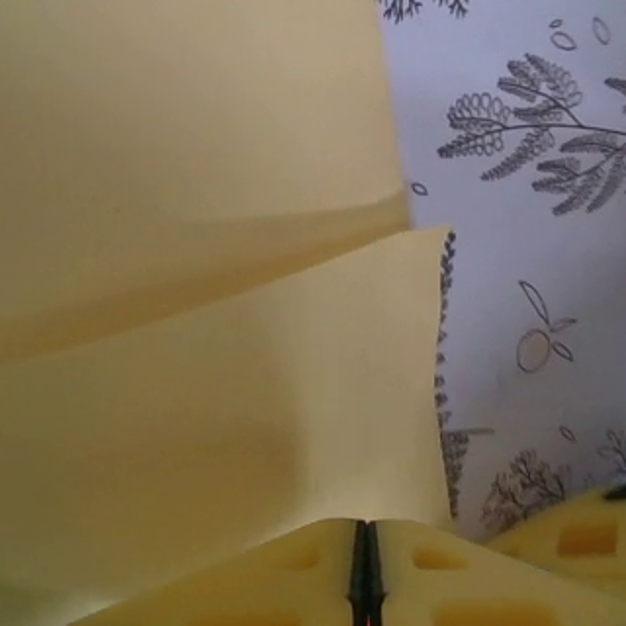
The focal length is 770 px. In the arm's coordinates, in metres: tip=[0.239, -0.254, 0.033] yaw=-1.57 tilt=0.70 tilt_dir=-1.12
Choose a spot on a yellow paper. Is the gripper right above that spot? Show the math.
Yellow paper: pixel (53, 77)
Where the gripper would land: (281, 494)
Offset right in the image ≈ -0.028 m
Offset up in the image ≈ 0.057 m
Image right, in the arm's axes = (cos(yaw), sin(yaw)) = (cos(-1.57), sin(-1.57)) = (0.001, -1.000)
Image up, in the arm's axes = (-sin(yaw), cos(yaw)) = (1.000, 0.001)
Move = offset right × image right + offset up × image up = -0.028 × (0.001, -1.000) + 0.057 × (1.000, 0.001) = (0.057, 0.028) m
New position = tip + move = (0.239, -0.254) + (0.057, 0.028) = (0.296, -0.226) m
Length of the move = √(0.057² + 0.028²) = 0.064 m
Lined up (within 0.02 m)? 0.064 ≥ 0.02, so no
